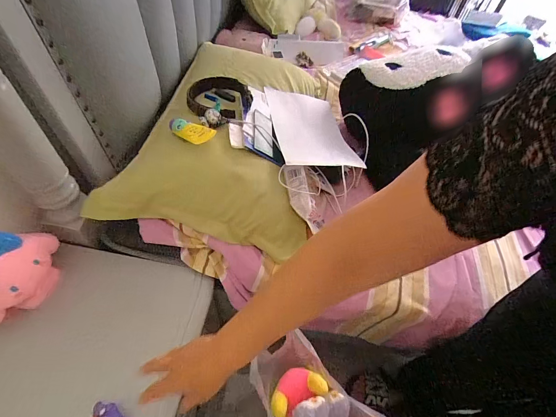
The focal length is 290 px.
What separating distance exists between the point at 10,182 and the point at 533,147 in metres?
0.68

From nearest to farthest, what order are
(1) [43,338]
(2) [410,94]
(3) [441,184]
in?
(3) [441,184], (1) [43,338], (2) [410,94]

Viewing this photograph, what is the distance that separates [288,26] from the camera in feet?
4.60

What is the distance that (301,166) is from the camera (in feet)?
2.08

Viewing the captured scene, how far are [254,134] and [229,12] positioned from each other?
3.465 ft

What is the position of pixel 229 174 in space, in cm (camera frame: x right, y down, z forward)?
(-9.7, -6.8, 58.0)

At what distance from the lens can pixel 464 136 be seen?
20.9 cm

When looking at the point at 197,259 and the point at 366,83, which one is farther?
the point at 366,83

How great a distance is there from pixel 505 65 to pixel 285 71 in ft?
2.28

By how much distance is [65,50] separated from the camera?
0.61 metres

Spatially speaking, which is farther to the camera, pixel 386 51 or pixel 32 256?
pixel 386 51

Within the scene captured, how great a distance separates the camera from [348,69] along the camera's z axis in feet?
3.72

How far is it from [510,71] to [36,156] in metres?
1.28

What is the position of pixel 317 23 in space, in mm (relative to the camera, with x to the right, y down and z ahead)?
(181, -851, 1321)

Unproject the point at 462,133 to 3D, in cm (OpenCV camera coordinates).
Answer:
(13.6, -5.5, 21.3)

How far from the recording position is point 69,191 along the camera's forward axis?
561 millimetres

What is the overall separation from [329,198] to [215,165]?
1.048ft

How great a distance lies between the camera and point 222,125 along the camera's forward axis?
0.63 meters

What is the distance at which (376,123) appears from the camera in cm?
79.5

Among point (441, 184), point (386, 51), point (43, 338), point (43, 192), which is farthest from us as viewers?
point (386, 51)

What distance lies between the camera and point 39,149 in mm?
494

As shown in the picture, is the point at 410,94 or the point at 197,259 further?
the point at 410,94

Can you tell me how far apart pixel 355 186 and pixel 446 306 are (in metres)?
0.35
